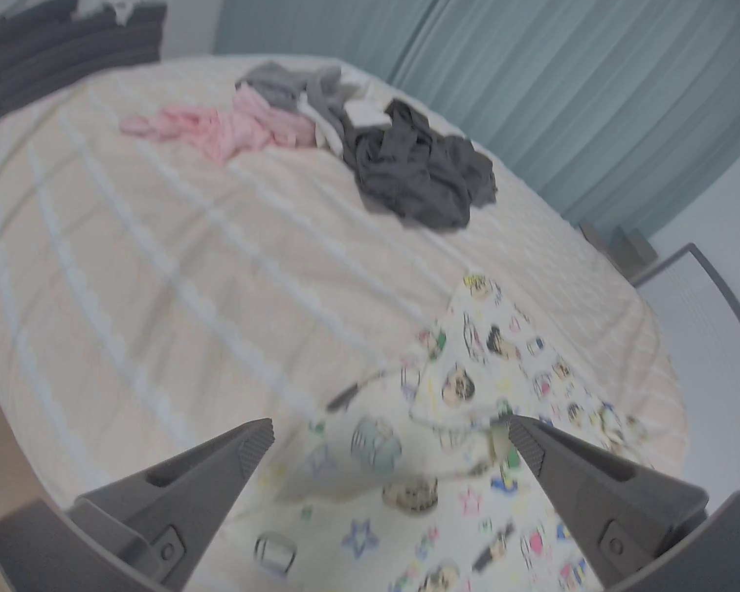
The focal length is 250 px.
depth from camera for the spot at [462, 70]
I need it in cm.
Its depth is about 97.3 cm.
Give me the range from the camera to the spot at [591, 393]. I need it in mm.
Roughly 331 mm.
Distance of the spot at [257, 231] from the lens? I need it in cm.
26.2 cm from the camera.
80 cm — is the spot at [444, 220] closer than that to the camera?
Yep
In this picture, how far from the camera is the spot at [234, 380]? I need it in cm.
The depth is 17.6 cm.
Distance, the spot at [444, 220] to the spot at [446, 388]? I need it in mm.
It's about 256 mm.
